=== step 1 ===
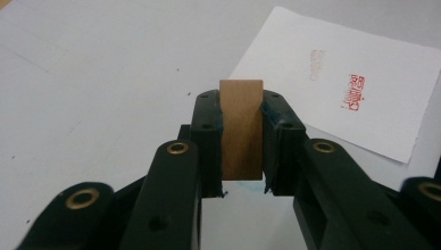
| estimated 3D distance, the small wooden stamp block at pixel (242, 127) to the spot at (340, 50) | 15.7 cm |
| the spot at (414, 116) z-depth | 17.2 cm |
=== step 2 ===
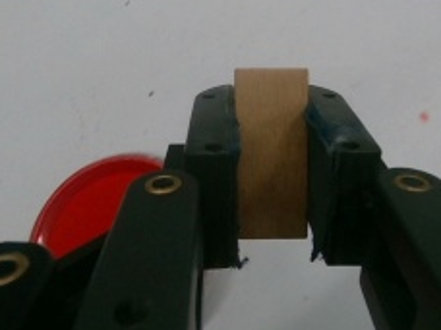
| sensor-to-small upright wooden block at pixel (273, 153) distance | 9.7 cm |
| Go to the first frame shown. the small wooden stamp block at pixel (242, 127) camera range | 9.8 cm |
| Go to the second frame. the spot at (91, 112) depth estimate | 21.4 cm |
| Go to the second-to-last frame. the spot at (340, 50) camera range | 20.7 cm |
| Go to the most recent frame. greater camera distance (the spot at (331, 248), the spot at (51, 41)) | the spot at (51, 41) |
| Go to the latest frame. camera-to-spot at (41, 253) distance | 6.5 cm |
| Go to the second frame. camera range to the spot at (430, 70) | 19.4 cm |
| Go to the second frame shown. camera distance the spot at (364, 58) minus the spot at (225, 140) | 11.8 cm |
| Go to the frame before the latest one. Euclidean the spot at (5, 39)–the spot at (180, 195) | 35.9 cm |
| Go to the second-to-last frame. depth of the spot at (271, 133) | 8.5 cm |
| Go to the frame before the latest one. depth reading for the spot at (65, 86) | 24.4 cm |
